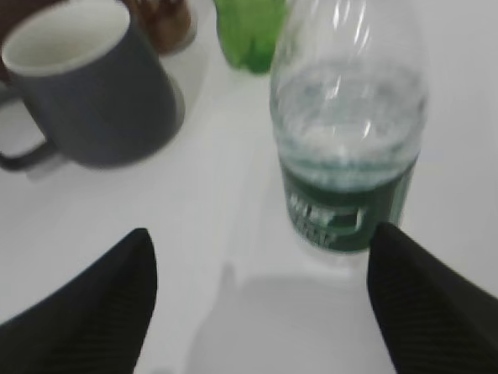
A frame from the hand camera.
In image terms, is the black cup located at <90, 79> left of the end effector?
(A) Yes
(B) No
A
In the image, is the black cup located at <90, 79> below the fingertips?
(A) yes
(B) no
B
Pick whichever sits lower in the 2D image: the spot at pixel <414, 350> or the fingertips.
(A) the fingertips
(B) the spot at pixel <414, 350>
B
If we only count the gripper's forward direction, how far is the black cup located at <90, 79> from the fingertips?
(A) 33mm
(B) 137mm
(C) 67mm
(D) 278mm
B
